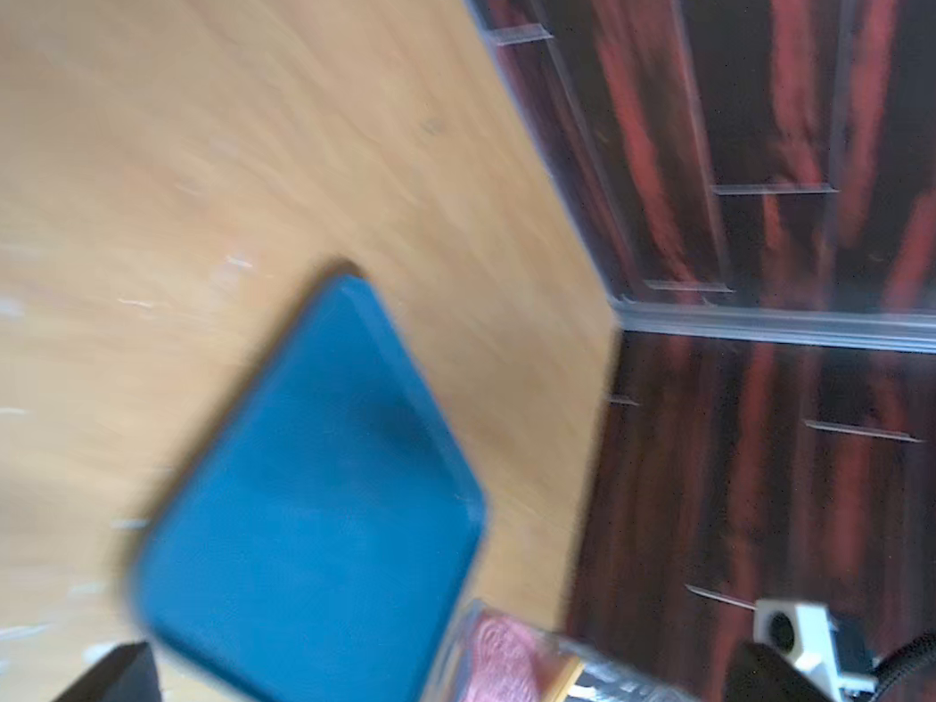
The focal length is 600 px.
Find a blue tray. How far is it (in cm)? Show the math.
Location: (311, 545)
Opposite edges: (241, 691), (428, 392)
Span in pixels = sqrt((428 - 241)^2 + (691 - 392)^2) = 353 px
Actual span: about 22.9 cm
Distance = focal length * actual span / span in pixels = 600 * 22.9 / 353 = 38.9 cm
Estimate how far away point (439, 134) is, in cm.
48.2
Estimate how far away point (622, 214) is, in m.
0.718
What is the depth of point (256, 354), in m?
0.335
